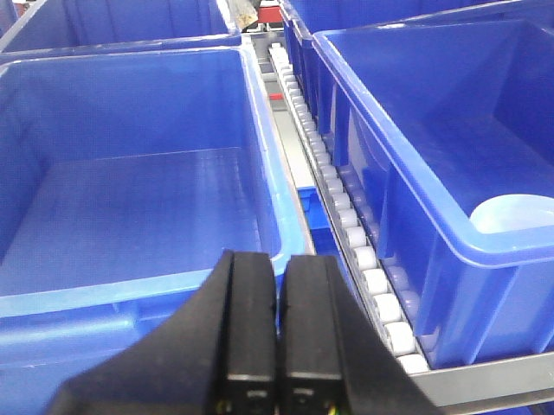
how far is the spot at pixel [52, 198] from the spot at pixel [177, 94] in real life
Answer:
22.0 cm.
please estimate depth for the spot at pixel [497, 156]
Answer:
65.3 cm.
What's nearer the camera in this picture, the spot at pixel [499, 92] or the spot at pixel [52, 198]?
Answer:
The spot at pixel [52, 198].
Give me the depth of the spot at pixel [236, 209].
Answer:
55.6 cm.
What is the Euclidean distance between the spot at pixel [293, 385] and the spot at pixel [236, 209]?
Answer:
48.2 cm.
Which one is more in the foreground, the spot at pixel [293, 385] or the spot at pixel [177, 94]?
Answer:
The spot at pixel [293, 385].
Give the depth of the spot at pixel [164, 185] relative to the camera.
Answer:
60.1 cm.
